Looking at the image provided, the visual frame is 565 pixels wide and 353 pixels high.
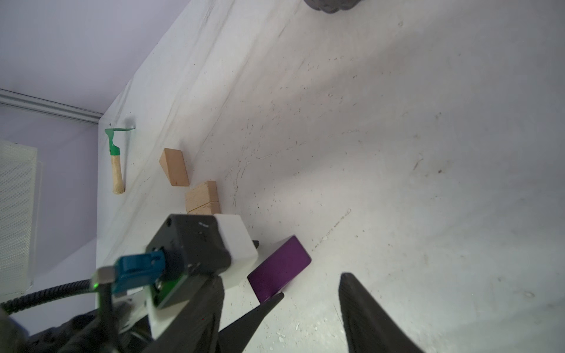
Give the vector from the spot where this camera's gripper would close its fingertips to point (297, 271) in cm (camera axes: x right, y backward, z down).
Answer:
(1.7, -10.1, 3.9)

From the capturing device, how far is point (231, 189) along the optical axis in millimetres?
270

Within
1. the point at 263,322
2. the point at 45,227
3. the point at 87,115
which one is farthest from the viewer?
the point at 87,115

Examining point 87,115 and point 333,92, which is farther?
point 87,115

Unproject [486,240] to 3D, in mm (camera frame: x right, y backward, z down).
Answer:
(133, -127, 40)

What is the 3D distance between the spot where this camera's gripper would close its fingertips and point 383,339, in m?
0.048

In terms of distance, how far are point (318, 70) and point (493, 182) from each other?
0.537 feet

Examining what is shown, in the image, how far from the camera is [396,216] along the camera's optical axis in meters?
0.156

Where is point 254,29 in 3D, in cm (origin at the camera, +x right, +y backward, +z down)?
(-3.3, -26.6, -18.0)

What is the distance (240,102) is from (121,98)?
519 millimetres

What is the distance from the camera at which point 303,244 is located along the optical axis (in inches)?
7.95

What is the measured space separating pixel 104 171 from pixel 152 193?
373 mm

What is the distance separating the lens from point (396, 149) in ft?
0.524

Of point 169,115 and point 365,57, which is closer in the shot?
point 365,57

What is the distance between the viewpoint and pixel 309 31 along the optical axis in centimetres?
21.6

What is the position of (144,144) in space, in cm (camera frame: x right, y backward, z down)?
(-30.8, -45.3, -6.1)

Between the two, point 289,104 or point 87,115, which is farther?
point 87,115

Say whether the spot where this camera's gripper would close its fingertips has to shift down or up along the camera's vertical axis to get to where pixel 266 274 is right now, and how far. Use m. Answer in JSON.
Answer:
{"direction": "down", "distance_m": 0.046}

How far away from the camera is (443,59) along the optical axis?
14.6 centimetres

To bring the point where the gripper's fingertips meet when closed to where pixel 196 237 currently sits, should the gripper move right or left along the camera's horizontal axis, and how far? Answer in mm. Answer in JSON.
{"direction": "left", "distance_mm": 51}

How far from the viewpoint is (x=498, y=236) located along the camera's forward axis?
124 mm

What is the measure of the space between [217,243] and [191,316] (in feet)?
0.194

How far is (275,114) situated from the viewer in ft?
0.772

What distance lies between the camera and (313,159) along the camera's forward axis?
7.94 inches

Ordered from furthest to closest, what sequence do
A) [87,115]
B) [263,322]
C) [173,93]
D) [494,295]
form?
[87,115], [173,93], [263,322], [494,295]

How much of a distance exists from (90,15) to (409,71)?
57.6 centimetres

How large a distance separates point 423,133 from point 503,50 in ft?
0.207
